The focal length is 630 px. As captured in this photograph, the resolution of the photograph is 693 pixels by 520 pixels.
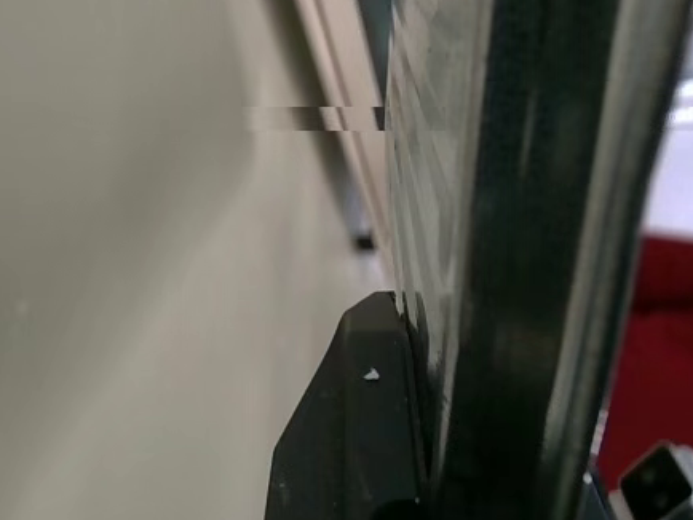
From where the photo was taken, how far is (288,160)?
14.31 inches

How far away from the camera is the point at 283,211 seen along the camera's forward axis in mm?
344

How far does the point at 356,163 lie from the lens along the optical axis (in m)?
0.418

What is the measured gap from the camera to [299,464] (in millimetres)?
64

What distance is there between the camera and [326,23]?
33.1 centimetres

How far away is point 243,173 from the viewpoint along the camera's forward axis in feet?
0.959

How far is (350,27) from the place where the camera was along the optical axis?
33.5cm
